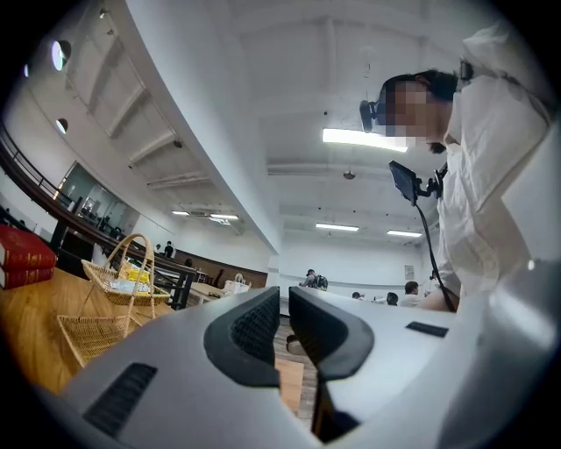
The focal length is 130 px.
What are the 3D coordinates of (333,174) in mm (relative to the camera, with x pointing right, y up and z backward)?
(1128, 1098, -2731)

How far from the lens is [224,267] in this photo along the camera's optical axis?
16.248ft

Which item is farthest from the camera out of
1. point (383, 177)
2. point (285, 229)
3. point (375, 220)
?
point (285, 229)

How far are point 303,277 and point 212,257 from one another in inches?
148.99

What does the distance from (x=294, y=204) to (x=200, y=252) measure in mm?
4599

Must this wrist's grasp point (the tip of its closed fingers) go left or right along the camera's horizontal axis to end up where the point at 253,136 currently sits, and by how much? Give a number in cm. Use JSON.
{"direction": "left", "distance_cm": 55.6}

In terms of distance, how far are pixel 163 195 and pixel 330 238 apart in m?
7.556

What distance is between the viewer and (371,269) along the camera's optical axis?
160.37 inches

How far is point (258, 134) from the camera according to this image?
2.374 meters

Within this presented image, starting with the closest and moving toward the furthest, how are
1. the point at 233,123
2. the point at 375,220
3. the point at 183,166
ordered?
the point at 233,123 → the point at 183,166 → the point at 375,220

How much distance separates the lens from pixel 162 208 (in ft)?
16.005

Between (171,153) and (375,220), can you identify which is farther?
(375,220)

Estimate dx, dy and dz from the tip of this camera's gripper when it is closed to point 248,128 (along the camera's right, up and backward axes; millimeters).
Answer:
(-609, 1741, -1908)

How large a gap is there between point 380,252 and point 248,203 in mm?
4924

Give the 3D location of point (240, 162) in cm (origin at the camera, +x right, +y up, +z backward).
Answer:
(-67.8, 98.9, -198.6)

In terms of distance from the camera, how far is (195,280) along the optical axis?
4640 millimetres

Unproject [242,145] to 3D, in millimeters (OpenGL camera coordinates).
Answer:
(-664, 1301, -1960)

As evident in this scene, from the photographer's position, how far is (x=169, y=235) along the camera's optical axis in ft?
17.362

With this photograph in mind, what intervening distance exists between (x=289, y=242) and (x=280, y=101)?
424.2 centimetres

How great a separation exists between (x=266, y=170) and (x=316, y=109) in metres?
1.712

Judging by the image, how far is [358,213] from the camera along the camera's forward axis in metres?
3.807

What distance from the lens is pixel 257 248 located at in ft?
16.836

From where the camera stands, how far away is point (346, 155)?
96.74 inches

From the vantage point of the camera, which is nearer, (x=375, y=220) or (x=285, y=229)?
(x=375, y=220)

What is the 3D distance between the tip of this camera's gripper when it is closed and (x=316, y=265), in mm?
4705

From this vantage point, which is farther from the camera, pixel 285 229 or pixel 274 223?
pixel 285 229

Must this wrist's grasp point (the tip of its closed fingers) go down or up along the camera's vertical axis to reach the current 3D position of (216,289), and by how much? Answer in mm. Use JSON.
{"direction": "down", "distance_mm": 1027}
